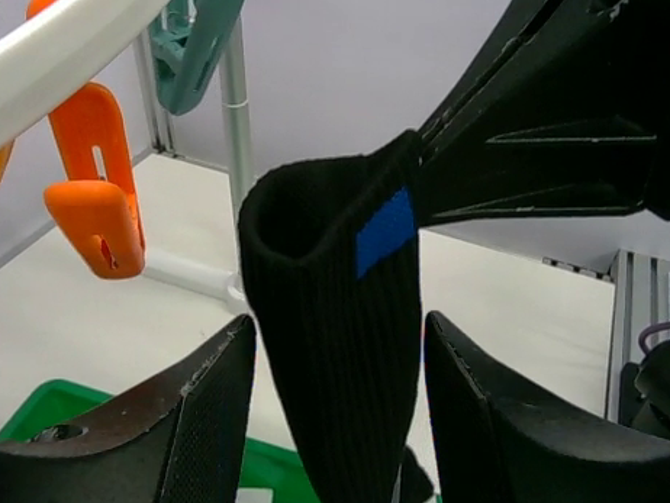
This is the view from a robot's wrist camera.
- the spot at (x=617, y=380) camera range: 59.4 cm.
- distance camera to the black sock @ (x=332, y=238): 13.2 cm.
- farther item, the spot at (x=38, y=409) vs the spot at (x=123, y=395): The spot at (x=38, y=409).
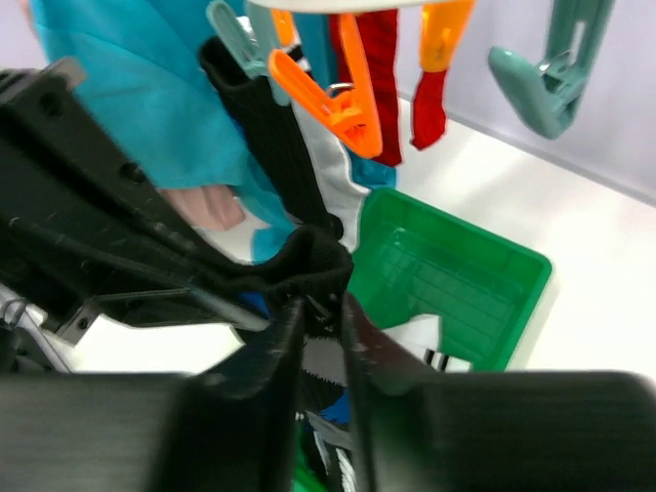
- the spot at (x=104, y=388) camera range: 3.3 cm.
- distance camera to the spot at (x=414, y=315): 51.8 cm.
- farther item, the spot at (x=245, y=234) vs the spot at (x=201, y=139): The spot at (x=245, y=234).
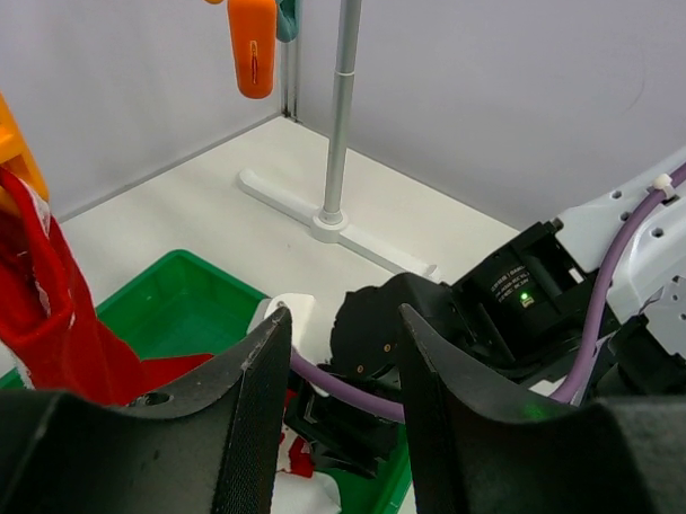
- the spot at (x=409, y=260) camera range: 63.9 cm.
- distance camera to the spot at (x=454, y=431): 7.0 cm.
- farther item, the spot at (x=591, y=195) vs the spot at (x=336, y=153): The spot at (x=591, y=195).
